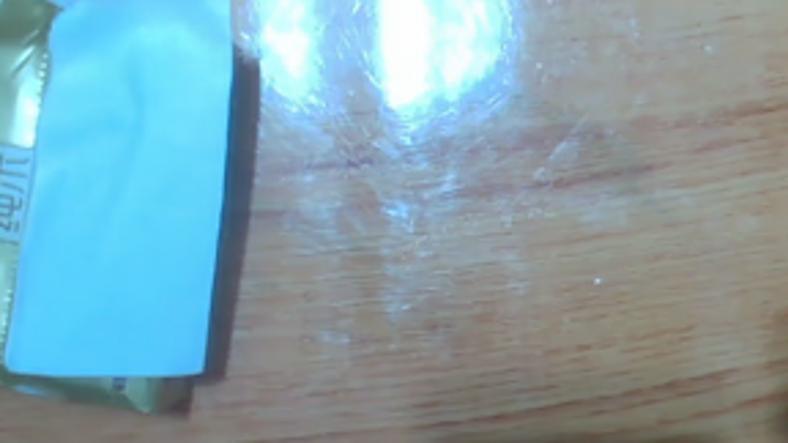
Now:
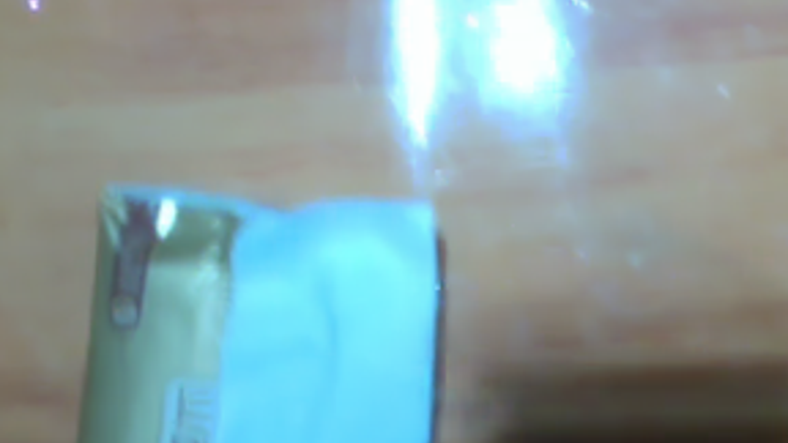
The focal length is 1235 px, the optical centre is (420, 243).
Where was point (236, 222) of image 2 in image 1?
[55, 10]
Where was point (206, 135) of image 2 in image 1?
out of view
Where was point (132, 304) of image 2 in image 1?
out of view
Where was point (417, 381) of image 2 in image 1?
[211, 155]
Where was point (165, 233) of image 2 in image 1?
out of view
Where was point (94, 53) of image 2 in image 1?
out of view
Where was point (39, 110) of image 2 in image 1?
out of view
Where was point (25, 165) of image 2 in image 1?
out of view
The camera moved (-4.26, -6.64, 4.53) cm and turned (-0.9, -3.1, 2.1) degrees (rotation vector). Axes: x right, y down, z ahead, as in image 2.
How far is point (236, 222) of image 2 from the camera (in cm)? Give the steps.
Same point in image 1: (55, 10)
Lens distortion: small
With the camera's turn undone = (55, 10) rotated by (0.9, 3.1, -2.1) degrees = (117, 6)
Shift in y = 6 - 222 = -216 px
Pixels from centre = 6 - 243 = -237 px
Depth = (focal length × move down - pixels from centre × move ahead) / shift = (1235 × (-6.64) - (-237) × 4.53) / (-216) = (-8200.4 - (-1073.61)) / (-216) = -7126.79 / (-216) = 33.0 cm
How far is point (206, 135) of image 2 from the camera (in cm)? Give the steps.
Same point in image 1: out of view, so can't triangulate
Depth ≈ 38.6 cm
